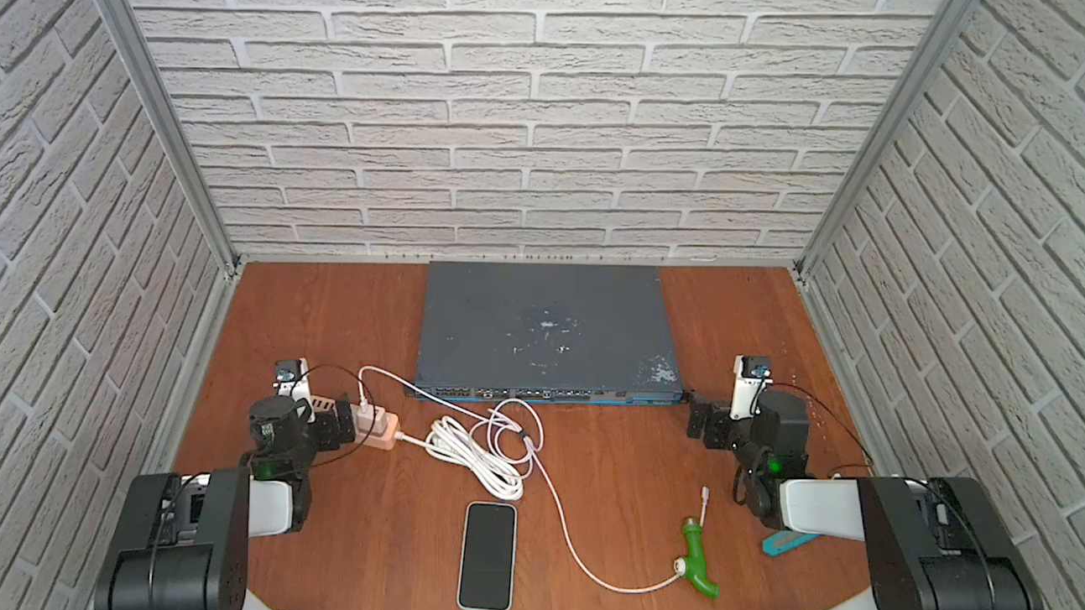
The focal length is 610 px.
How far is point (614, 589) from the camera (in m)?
0.834
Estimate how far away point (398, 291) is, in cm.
118.7
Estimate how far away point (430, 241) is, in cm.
123.6
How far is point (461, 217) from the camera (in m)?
1.183
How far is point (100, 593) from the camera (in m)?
0.449
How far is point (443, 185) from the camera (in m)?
1.124
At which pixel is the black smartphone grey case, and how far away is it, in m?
(487, 580), 0.836 m
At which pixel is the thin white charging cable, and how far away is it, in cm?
(530, 458), 95.1 cm
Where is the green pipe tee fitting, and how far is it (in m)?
(696, 560), 0.847 m
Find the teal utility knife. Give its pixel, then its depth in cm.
(782, 541), 88.0 cm
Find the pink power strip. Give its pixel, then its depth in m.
(385, 440), 0.950 m
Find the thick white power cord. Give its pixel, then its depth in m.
(447, 438), 0.933 m
